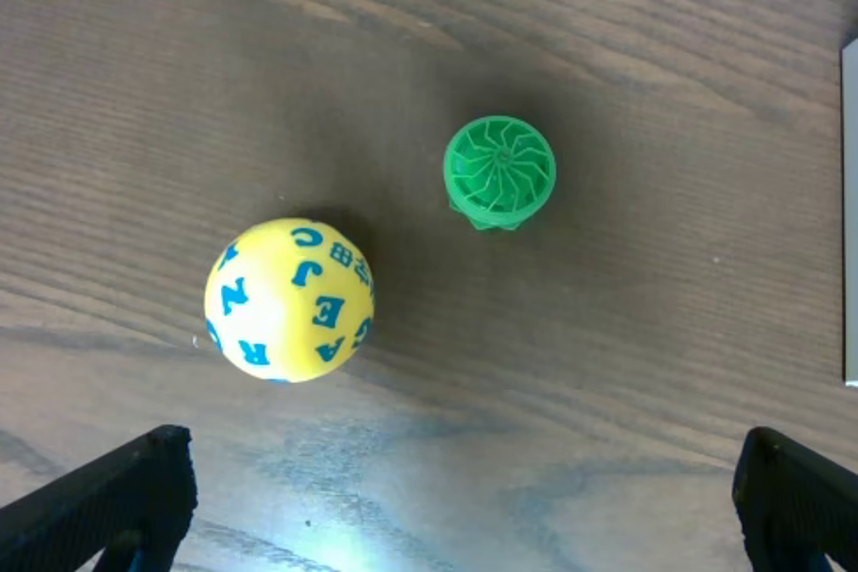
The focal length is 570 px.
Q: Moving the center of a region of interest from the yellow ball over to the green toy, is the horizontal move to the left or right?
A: Right
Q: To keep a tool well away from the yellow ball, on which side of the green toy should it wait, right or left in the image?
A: Right
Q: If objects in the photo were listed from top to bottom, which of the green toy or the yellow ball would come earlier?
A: The green toy
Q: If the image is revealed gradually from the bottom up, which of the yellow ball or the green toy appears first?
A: The yellow ball
